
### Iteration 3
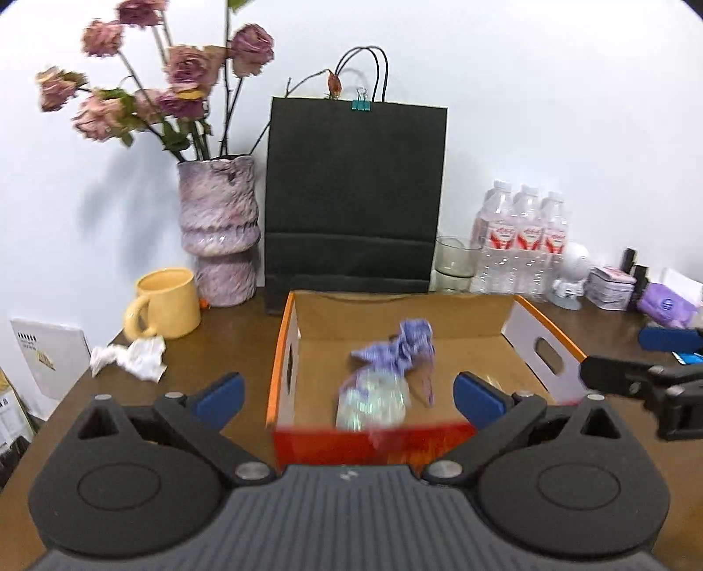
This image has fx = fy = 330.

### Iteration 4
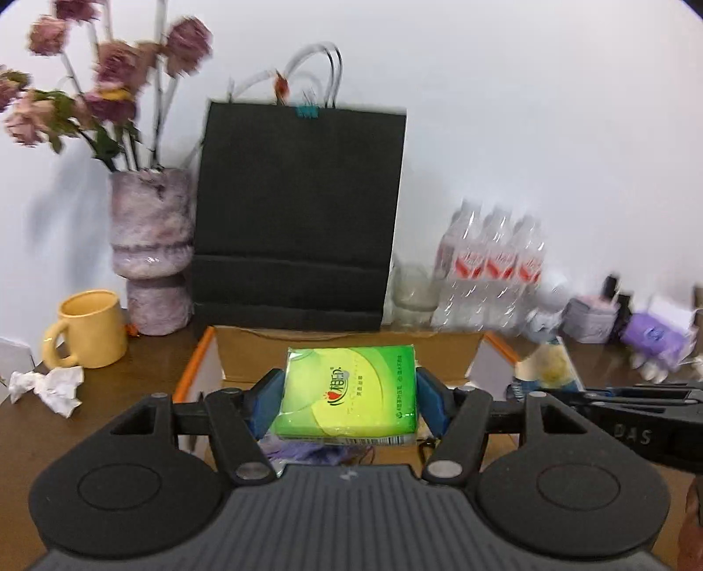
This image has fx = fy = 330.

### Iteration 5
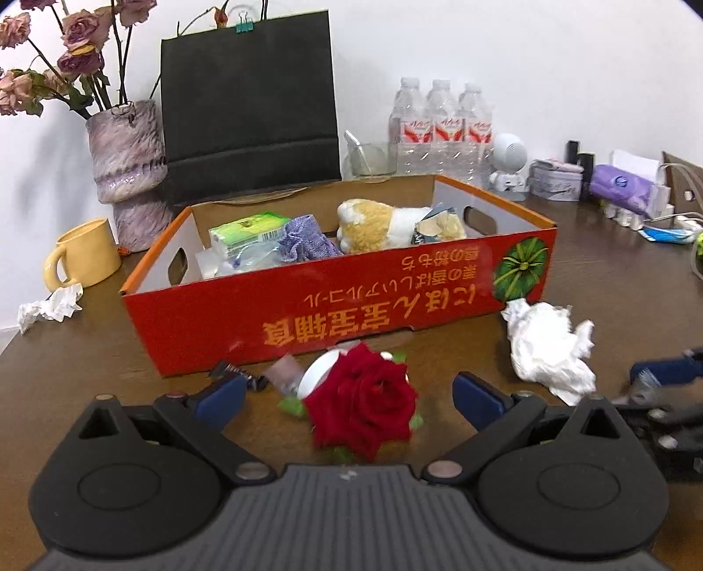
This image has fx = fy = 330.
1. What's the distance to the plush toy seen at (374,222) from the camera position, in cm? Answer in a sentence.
The picture puts the plush toy seen at (374,222) at a depth of 31.9 cm.
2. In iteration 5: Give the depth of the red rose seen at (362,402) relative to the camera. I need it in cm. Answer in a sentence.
The camera is separated from the red rose seen at (362,402) by 15.0 cm.
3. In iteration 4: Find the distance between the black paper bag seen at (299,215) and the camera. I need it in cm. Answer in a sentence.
From where the picture was taken, the black paper bag seen at (299,215) is about 39.4 cm away.
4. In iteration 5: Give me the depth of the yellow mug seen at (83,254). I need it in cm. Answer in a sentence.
The yellow mug seen at (83,254) appears at a camera distance of 34.3 cm.
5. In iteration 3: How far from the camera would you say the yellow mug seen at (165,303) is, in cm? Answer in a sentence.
From where the picture was taken, the yellow mug seen at (165,303) is about 40.5 cm away.
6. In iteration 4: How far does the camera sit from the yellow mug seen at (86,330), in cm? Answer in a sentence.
The depth of the yellow mug seen at (86,330) is 30.8 cm.
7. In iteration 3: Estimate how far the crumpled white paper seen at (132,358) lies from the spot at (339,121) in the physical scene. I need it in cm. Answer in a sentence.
A string stretched from the spot at (339,121) to the crumpled white paper seen at (132,358) would measure 42.6 cm.
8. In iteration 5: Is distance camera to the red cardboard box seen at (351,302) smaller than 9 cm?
no
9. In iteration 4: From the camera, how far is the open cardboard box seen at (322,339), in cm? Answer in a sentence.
The open cardboard box seen at (322,339) appears at a camera distance of 36.2 cm.
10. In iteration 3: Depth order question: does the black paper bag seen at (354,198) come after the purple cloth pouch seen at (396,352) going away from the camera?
yes
